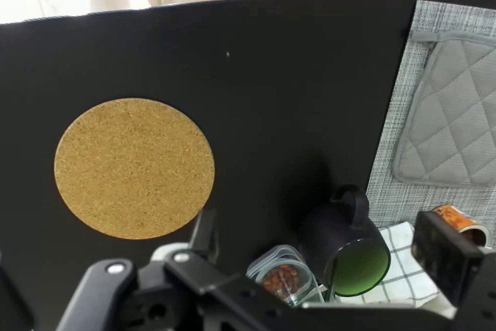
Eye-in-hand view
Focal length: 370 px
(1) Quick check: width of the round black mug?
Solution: 10.0 cm
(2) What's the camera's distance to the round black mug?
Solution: 44.7 cm
